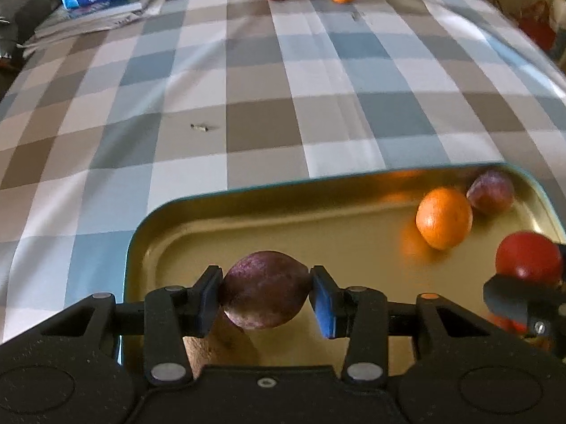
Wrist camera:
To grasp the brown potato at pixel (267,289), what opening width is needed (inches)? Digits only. 1.3
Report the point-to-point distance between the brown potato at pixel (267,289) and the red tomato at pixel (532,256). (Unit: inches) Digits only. 4.5
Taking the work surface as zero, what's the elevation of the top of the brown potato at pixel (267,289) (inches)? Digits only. 3.2
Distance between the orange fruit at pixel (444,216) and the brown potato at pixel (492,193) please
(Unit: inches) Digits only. 2.2
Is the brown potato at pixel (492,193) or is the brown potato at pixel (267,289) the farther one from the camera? brown potato at pixel (492,193)
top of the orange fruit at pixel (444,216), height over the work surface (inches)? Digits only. 1.4
